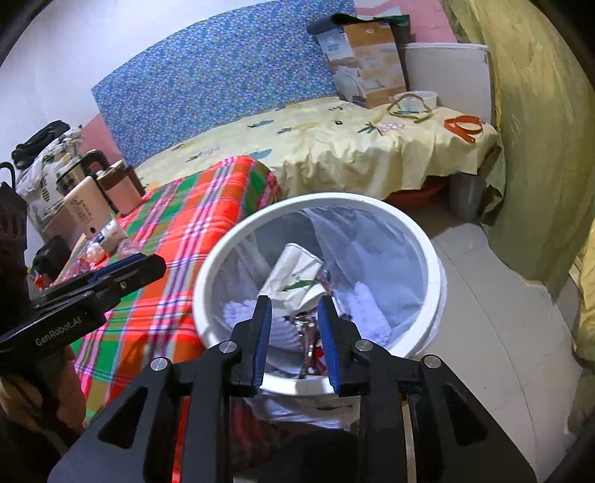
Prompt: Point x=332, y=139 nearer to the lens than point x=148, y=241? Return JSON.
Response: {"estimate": false}

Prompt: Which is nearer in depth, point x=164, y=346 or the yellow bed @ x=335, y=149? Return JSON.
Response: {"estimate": "point x=164, y=346"}

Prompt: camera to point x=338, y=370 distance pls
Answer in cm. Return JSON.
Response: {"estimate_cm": 7.2}

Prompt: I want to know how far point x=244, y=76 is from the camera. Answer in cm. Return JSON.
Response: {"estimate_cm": 116.1}

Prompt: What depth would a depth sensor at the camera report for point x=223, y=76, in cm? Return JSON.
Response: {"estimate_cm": 113.5}

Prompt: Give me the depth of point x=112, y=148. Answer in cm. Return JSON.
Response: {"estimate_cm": 124.0}

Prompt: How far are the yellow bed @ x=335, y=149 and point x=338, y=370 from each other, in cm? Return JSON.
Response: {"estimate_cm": 65.7}

